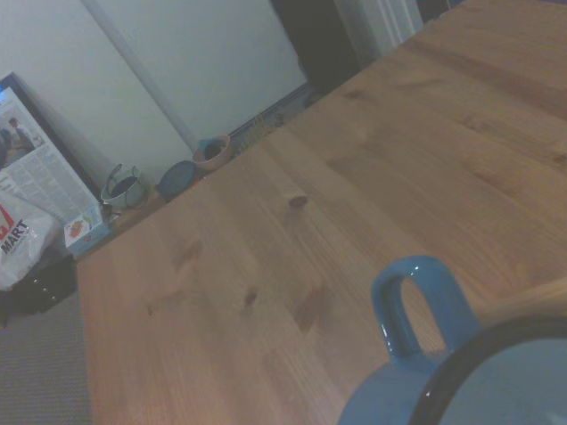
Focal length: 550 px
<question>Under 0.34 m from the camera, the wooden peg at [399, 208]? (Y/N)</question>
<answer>Not found.</answer>
